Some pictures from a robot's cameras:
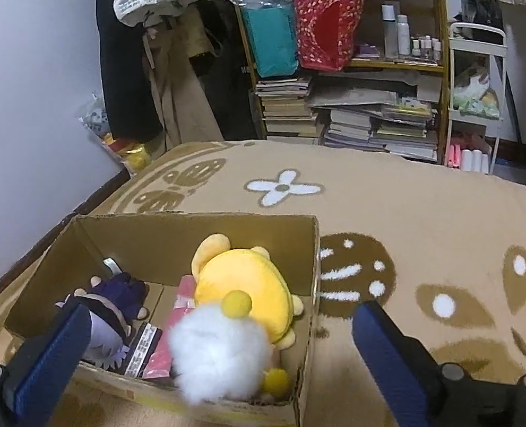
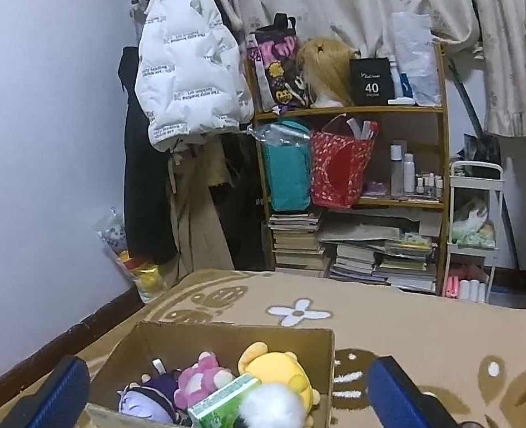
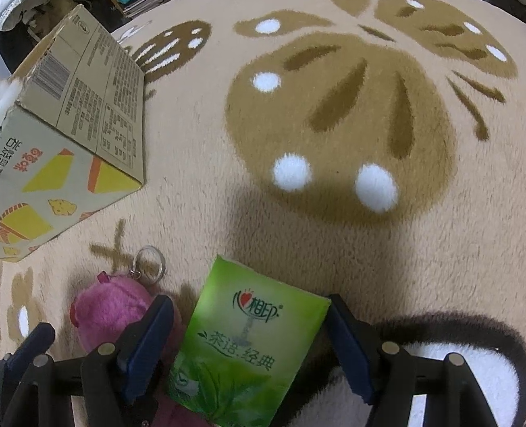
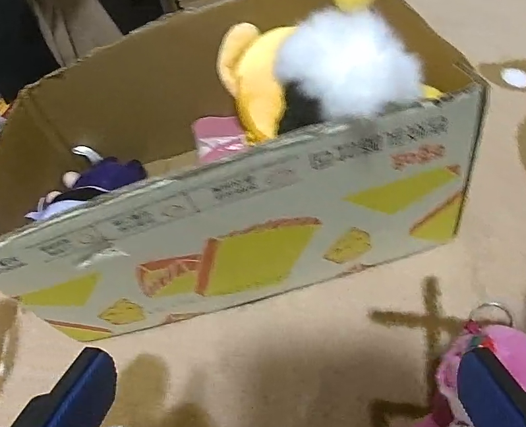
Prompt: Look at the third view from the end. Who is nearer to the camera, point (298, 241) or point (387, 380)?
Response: point (387, 380)

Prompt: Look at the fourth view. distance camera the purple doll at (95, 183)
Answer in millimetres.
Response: 261

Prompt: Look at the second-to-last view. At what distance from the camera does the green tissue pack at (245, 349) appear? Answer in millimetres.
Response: 88

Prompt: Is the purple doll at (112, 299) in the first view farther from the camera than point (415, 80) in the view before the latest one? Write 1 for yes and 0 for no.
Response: 1

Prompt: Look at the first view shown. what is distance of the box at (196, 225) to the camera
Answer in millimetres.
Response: 278

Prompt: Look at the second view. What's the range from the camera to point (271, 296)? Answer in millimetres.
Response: 649

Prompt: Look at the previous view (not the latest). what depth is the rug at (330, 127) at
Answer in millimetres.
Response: 140

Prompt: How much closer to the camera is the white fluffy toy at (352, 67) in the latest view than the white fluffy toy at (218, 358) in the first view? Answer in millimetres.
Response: 27

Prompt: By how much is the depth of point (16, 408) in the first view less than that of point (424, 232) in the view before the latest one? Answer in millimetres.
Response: 57

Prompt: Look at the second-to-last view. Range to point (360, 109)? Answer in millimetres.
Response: 139

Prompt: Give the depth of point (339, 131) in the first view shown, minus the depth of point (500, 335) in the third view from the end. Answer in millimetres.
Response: 713

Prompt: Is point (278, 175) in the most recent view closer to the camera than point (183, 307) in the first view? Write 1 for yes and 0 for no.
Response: 1

